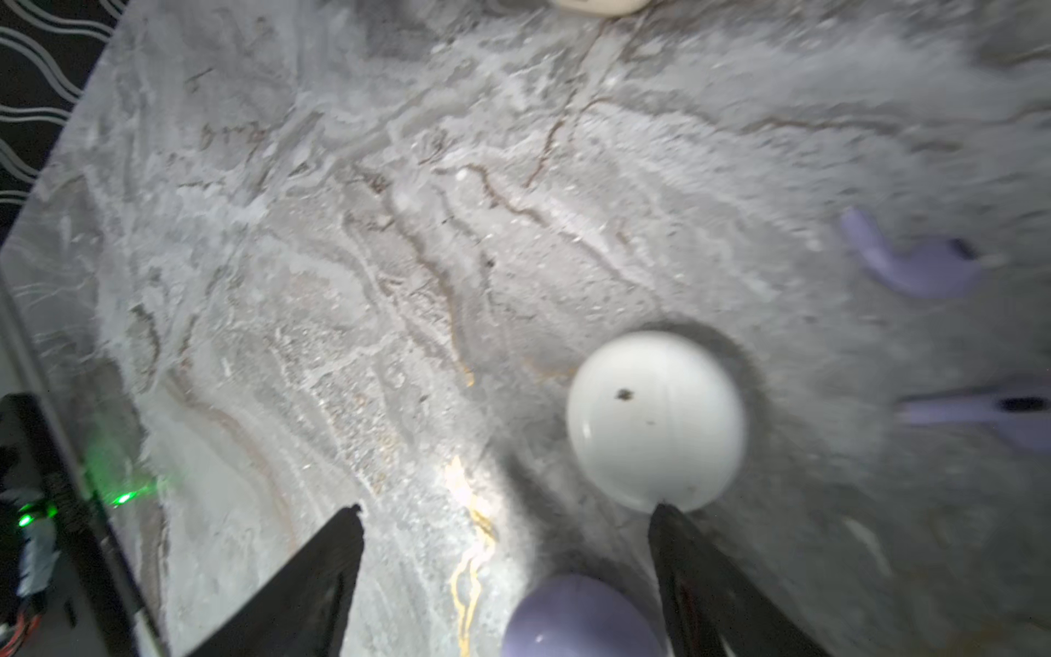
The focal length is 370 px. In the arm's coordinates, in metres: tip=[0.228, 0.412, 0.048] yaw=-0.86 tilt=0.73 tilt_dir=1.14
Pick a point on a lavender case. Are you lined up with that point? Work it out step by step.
Lavender case: at (573, 620)
Where the gripper would land if it went straight down: (540, 491)
Error right in the picture ≈ 0.013 m
Error up in the picture ≈ -0.028 m
Picture right, in the arm's axes = (cos(yaw), sin(yaw)) = (cos(-0.86), sin(-0.86)) = (0.652, -0.758)
Picture up, in the arm's axes = (-sin(yaw), cos(yaw)) = (0.758, 0.652)
Move = error right × picture right + error up × picture up = 0.013 × (0.652, -0.758) + (-0.028) × (0.758, 0.652) = (-0.013, -0.028) m
Goal = tip + move = (0.228, 0.412) + (-0.013, -0.028) = (0.215, 0.384) m
Distance to move = √((-0.013)² + (-0.028)²) = 0.031 m
Lined up (within 0.02 m)? 0.031 ≥ 0.02, so no
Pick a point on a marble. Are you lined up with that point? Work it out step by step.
Marble: at (341, 228)
Where the gripper would land if it went straight down: (540, 491)
Error right in the picture ≈ -0.096 m
Error up in the picture ≈ 0.106 m
Picture right, in the arm's axes = (cos(yaw), sin(yaw)) = (cos(-0.86), sin(-0.86)) = (0.652, -0.758)
Picture up, in the arm's axes = (-sin(yaw), cos(yaw)) = (0.758, 0.652)
Move = error right × picture right + error up × picture up = -0.096 × (0.652, -0.758) + 0.106 × (0.758, 0.652) = (0.018, 0.142) m
Goal = tip + move = (0.228, 0.412) + (0.018, 0.142) = (0.246, 0.554) m
Distance to move = √(0.018² + 0.142²) = 0.143 m
Lined up (within 0.02 m)? 0.143 ≥ 0.02, so no
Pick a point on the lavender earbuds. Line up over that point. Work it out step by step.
Lavender earbuds: at (916, 267)
Where the gripper would land if it went straight down: (540, 491)
Error right in the picture ≈ 0.109 m
Error up in the picture ≈ 0.063 m
Picture right, in the arm's axes = (cos(yaw), sin(yaw)) = (cos(-0.86), sin(-0.86)) = (0.652, -0.758)
Picture up, in the arm's axes = (-sin(yaw), cos(yaw)) = (0.758, 0.652)
Move = error right × picture right + error up × picture up = 0.109 × (0.652, -0.758) + 0.063 × (0.758, 0.652) = (0.119, -0.042) m
Goal = tip + move = (0.228, 0.412) + (0.119, -0.042) = (0.347, 0.370) m
Distance to move = √(0.119² + (-0.042)²) = 0.126 m
Lined up to begin with (within 0.02 m)? 0.126 ≥ 0.02, so no
